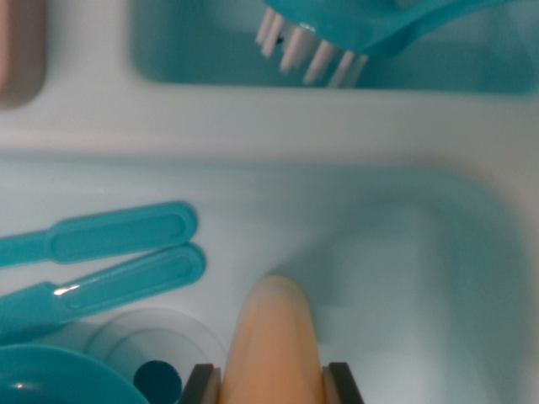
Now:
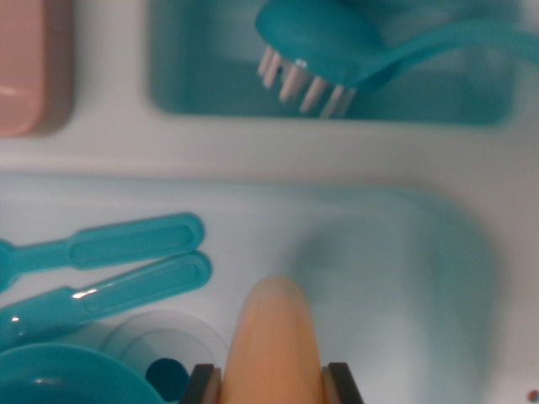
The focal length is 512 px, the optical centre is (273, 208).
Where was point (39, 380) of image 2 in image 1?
[18, 385]
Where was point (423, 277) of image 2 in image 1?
[438, 271]
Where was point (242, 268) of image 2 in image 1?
[239, 261]
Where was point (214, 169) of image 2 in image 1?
[206, 145]
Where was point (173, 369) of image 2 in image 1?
[163, 372]
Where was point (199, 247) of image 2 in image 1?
[192, 239]
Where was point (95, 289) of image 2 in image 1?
[78, 285]
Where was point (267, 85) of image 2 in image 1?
[266, 54]
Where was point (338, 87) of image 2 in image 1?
[348, 53]
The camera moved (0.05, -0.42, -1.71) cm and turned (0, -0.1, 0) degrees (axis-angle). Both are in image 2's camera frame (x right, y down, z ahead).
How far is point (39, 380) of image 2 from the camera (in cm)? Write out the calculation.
In image 1: (18, 385)
Lens distortion: small
With the camera's turn undone = (18, 385) rotated by (0, 0.1, 0) degrees = (19, 385)
Parallax in x = 19 − 39 = -20 px
Pixels from centre = 19 − 273 = -254 px
Depth = (focal length × move right − pixels from centre × move ahead) ÷ parallax = (512 × 0.05 − (-254) × (-1.71)) ÷ (-20) = (25.6 − 434.34) ÷ (-20) = -408.74 ÷ (-20) = 20.4 cm
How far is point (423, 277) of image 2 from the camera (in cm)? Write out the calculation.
In image 1: (438, 271)
Lens distortion: small
With the camera's turn undone = (438, 271) rotated by (0, 0.1, 0) degrees = (439, 271)
Parallax in x = 439 − 423 = 16 px
Pixels from centre = 439 − 273 = 166 px
Depth = (focal length × move right − pixels from centre × move ahead) ÷ parallax = (512 × 0.05 − 166 × (-1.71)) ÷ 16 = (25.6 − (-283.86)) ÷ 16 = 309.46 ÷ 16 = 19.3 cm
